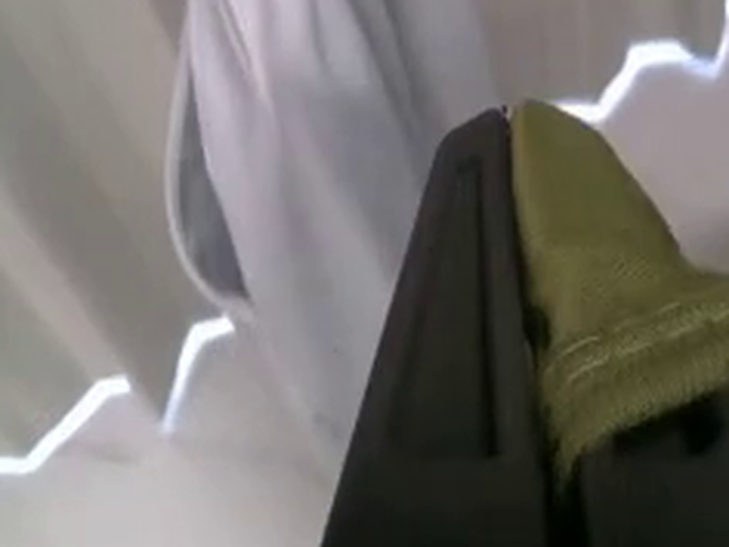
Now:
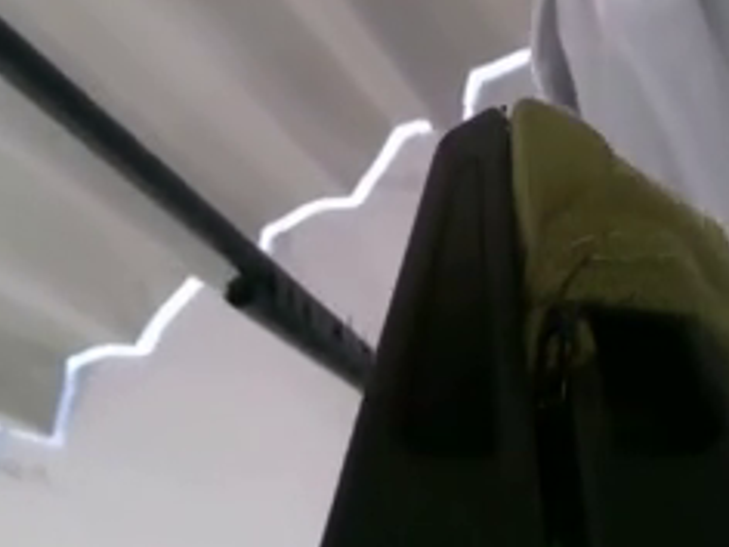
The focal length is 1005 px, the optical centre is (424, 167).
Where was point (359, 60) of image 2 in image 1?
[48, 298]
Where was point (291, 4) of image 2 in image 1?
out of view
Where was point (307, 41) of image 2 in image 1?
out of view
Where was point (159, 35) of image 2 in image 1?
out of view
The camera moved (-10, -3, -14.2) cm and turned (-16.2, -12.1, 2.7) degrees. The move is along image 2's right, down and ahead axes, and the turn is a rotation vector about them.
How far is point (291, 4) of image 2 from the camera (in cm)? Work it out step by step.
In image 1: out of view, so can't triangulate
Depth: about 131.3 cm
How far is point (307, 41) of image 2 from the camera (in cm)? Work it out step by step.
In image 1: out of view, so can't triangulate
Depth: about 136.7 cm
